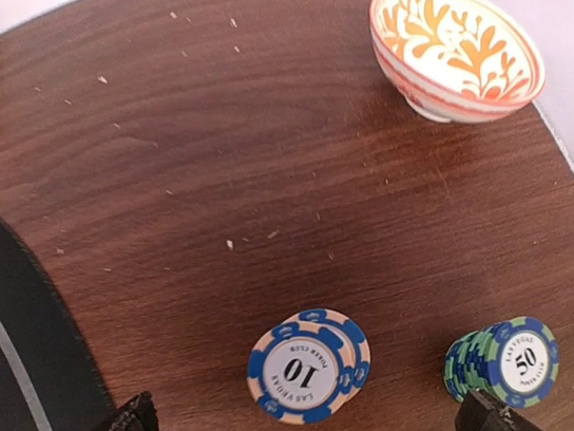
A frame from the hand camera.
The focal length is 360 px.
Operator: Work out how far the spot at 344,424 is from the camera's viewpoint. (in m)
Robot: I'd say 0.15 m.
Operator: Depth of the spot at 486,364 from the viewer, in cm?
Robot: 12 cm, roughly.
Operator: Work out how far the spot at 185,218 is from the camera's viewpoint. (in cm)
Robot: Close to 19 cm.
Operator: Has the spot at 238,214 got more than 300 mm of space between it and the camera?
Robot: no
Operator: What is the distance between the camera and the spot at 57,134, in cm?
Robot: Somewhere near 22 cm.
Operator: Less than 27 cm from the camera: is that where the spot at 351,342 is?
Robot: yes
